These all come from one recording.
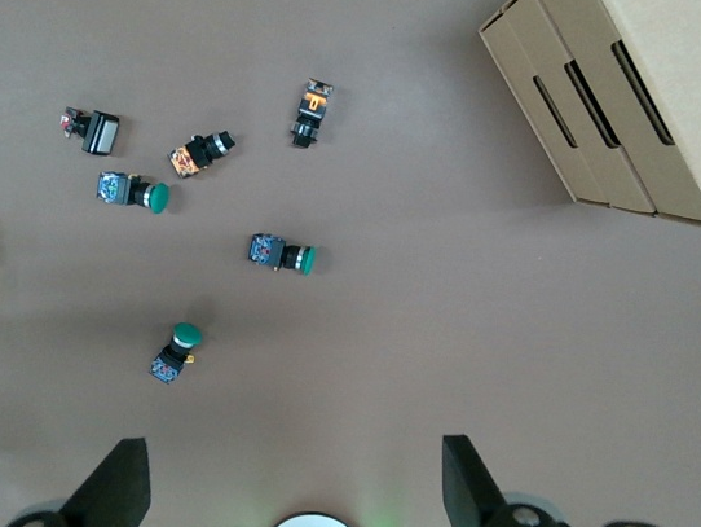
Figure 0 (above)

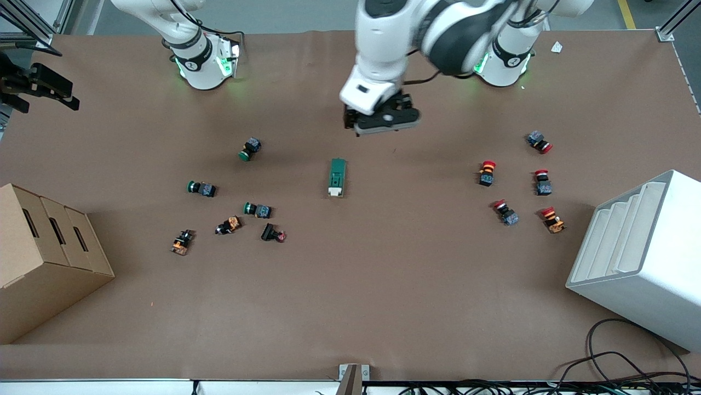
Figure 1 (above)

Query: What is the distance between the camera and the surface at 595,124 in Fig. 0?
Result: approximately 0.472 m
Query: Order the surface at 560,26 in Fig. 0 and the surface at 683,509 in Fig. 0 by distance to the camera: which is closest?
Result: the surface at 560,26 in Fig. 0
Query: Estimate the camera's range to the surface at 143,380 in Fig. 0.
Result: approximately 0.677 m
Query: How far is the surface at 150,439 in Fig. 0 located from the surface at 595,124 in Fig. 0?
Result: approximately 0.675 m
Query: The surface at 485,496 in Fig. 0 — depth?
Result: approximately 0.116 m
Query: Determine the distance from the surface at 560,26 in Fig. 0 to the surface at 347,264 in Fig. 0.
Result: approximately 0.351 m
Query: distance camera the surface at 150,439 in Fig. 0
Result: approximately 0.696 m
